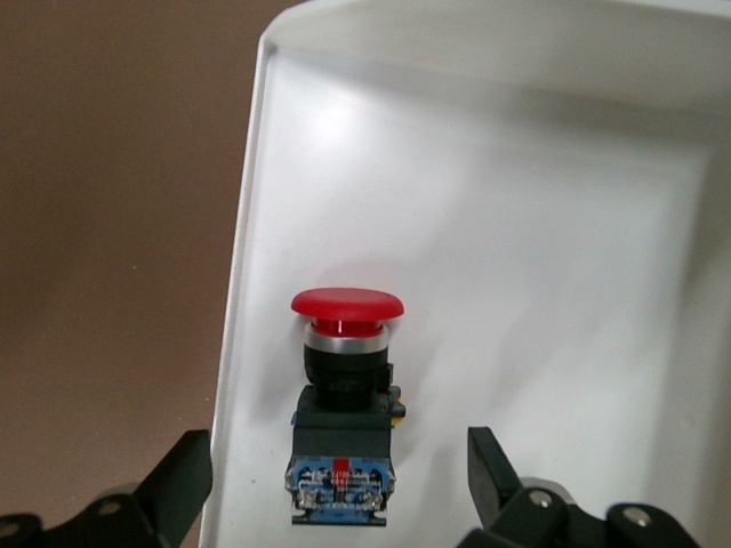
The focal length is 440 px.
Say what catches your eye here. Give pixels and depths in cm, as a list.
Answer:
- drawer floor (548,228): 17.1 cm
- button (345,344): 14.1 cm

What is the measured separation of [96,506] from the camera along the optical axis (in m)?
0.103

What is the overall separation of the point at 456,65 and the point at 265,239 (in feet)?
0.312

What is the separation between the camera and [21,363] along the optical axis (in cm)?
32.2

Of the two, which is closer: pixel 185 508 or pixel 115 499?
pixel 115 499

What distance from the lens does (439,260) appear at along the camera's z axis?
17.1 cm

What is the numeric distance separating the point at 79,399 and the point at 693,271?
1.269ft

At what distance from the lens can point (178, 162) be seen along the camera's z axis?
314 millimetres

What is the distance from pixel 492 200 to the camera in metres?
0.170

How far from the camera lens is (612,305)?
0.174 meters

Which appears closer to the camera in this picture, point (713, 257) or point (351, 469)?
point (351, 469)

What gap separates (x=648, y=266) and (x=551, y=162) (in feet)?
0.186

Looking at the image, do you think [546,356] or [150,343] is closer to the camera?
[546,356]

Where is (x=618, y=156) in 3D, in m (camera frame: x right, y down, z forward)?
(0.097, -0.046, 0.169)

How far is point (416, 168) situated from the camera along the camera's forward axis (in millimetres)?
168

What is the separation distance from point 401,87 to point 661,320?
137 mm

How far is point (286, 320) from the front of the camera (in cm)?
16.7

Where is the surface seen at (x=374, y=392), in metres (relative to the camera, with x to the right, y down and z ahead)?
(0.002, 0.039, 0.149)
